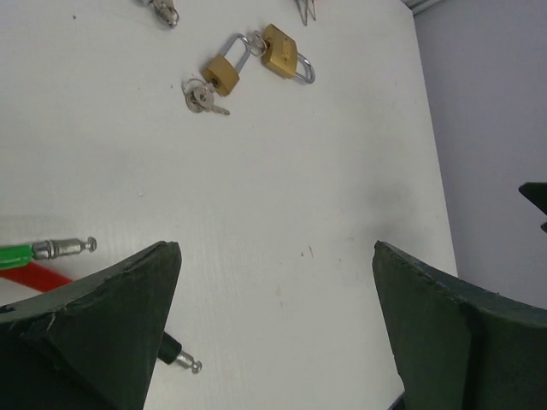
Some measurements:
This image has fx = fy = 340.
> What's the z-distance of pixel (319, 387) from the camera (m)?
0.358 m
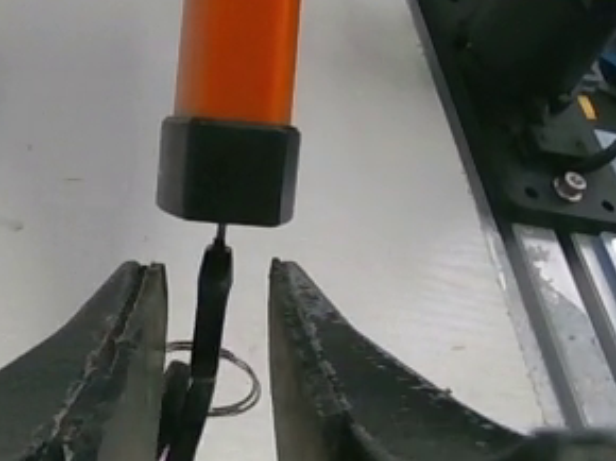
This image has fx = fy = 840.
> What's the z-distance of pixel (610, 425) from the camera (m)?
0.315 m
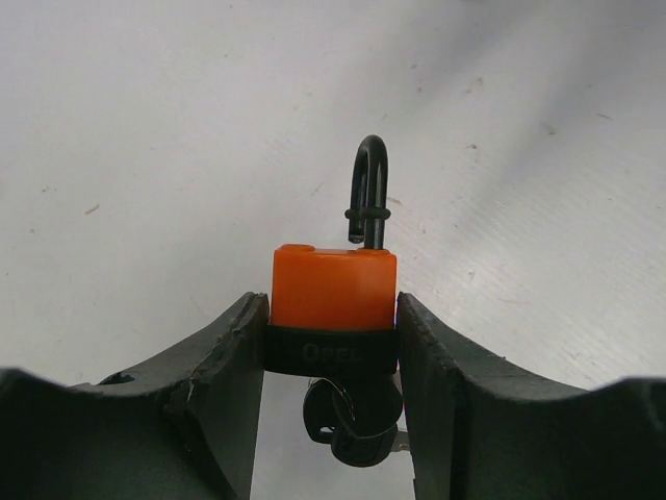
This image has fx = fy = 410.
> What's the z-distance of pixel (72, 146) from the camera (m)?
0.264 m
